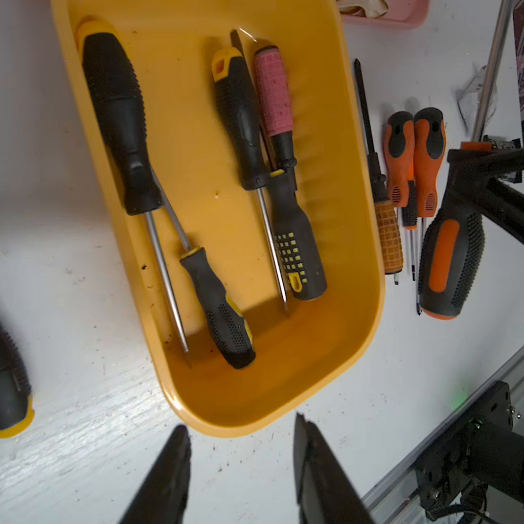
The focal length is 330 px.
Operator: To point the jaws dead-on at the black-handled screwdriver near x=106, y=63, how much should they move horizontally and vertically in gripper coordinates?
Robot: left by 2.8 inches, up by 3.6 inches
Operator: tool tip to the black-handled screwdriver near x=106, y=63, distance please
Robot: 6.8 inches
